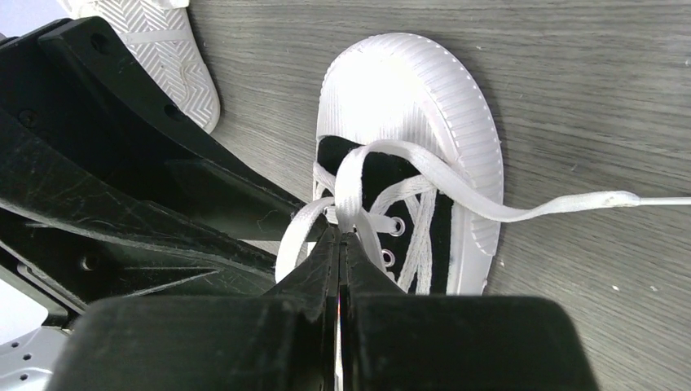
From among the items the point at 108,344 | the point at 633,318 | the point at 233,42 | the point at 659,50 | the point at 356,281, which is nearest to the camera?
the point at 108,344

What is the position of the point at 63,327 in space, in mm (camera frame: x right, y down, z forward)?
(-110, 51, 135)

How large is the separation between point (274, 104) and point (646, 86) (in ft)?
0.734

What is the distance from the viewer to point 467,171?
14.2 cm

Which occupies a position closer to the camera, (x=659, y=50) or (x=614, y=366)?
(x=659, y=50)

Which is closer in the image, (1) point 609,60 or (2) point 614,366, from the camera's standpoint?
(1) point 609,60

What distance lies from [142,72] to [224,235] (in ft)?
0.238

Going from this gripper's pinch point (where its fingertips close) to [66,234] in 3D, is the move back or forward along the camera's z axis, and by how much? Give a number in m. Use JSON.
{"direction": "back", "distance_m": 0.033}

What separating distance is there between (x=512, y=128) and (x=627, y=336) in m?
0.097

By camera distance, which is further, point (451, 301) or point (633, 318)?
point (633, 318)

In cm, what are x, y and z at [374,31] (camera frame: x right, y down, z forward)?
(1.5, -9.2, 19.4)

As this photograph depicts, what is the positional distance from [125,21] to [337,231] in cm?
29.2

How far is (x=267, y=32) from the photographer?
0.260 meters

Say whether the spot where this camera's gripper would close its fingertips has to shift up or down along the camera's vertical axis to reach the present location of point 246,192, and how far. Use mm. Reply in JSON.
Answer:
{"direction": "up", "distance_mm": 19}

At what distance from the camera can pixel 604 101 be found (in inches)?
5.13

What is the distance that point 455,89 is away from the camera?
0.144m

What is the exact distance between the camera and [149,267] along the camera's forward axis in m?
0.131

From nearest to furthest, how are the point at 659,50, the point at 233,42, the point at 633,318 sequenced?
the point at 659,50 < the point at 633,318 < the point at 233,42

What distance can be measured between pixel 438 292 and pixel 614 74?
10.6 cm

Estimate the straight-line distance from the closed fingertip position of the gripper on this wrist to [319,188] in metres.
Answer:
0.044

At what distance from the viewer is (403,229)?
0.153 metres

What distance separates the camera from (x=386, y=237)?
6.19 inches

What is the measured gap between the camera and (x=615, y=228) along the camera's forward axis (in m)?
0.136

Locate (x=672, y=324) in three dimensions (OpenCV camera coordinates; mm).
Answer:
(122, 48, 131)

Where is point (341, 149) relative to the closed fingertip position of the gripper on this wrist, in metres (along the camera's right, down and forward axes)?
(0.000, -0.040, 0.025)

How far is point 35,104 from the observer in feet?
0.368
